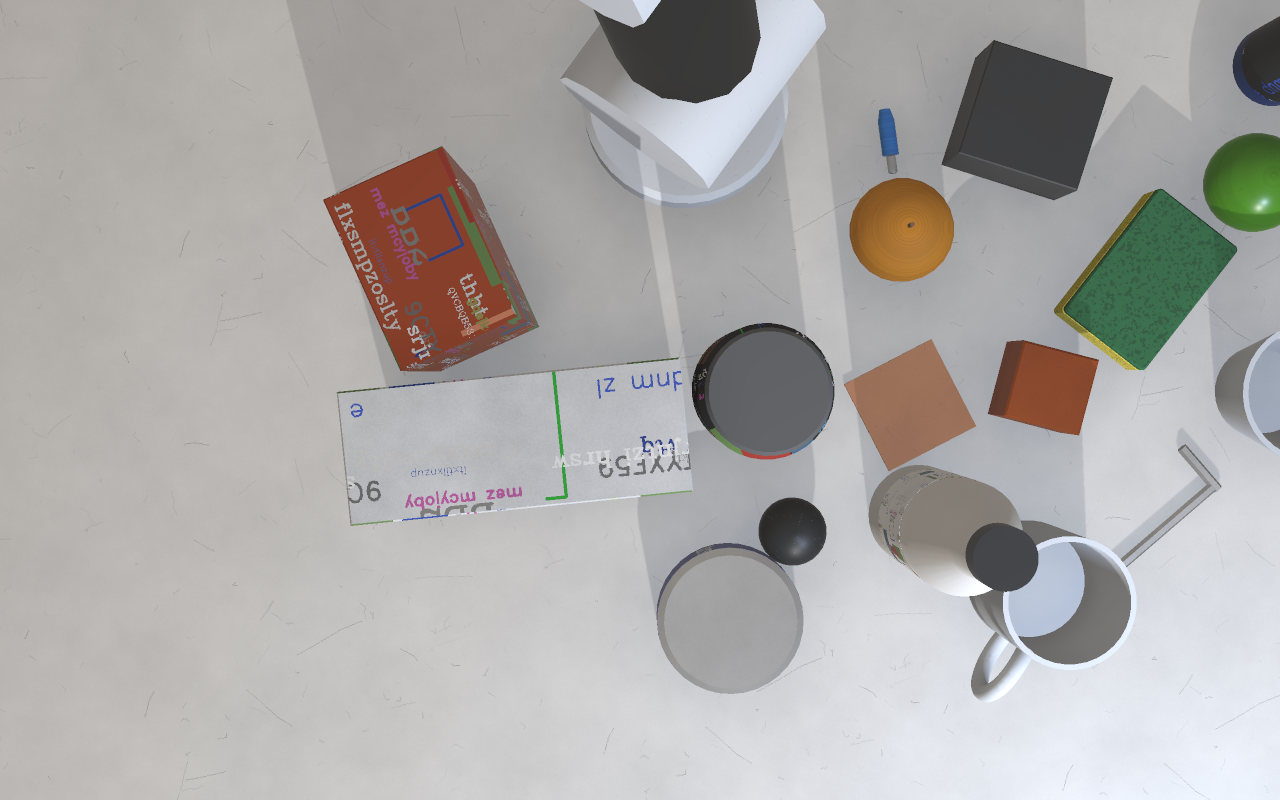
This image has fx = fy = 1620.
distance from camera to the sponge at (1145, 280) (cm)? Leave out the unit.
93.7

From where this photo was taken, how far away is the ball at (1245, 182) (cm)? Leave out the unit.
91.2

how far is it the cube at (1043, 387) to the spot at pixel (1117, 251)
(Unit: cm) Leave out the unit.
9.3

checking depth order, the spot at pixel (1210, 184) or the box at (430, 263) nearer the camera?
box at (430, 263)

